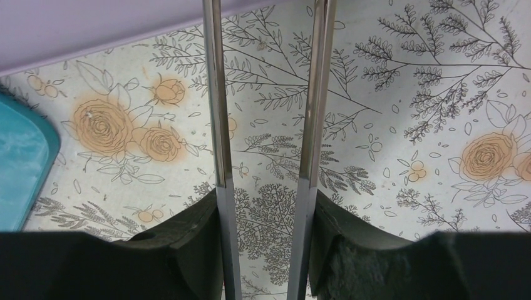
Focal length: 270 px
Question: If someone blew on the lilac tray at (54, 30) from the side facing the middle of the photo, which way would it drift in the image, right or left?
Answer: left

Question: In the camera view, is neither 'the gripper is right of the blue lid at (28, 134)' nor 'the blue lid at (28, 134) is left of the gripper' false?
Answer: yes

